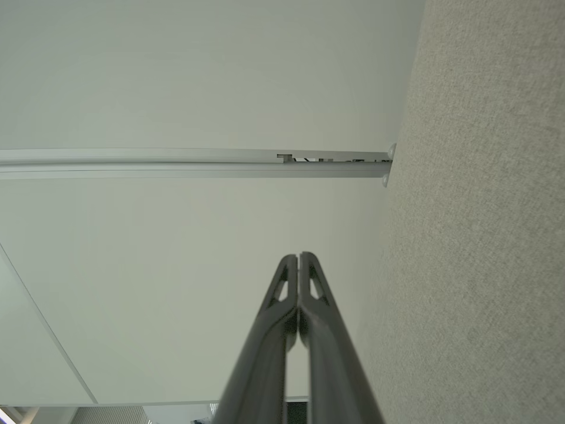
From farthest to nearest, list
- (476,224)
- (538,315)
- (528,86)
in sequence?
(476,224) → (528,86) → (538,315)

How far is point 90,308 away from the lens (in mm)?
753

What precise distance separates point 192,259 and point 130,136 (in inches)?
11.42

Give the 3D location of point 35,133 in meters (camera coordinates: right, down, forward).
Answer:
(-0.468, -0.147, 0.565)

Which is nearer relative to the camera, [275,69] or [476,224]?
[476,224]

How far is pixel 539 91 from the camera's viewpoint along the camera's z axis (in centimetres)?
14.8

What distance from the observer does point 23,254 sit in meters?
0.686

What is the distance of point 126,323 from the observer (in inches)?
30.45

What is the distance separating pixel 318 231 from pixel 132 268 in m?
0.449

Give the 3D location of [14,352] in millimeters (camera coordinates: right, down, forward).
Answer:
(-792, 412, 820)

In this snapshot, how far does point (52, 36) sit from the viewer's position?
0.494 m

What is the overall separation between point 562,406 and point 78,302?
0.924 meters

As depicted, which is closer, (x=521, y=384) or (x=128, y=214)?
(x=521, y=384)

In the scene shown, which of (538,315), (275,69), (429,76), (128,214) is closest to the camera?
(538,315)

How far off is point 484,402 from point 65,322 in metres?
0.969

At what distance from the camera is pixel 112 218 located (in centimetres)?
64.0

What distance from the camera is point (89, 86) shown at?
53.2cm

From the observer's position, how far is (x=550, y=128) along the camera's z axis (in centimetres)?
13.9

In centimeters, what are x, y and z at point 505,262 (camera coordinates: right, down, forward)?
(12.9, 2.9, 15.8)

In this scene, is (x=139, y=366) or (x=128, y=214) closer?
(x=128, y=214)

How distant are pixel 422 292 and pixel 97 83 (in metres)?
0.608

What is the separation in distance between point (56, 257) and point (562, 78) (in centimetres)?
88.6

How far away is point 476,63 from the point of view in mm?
205
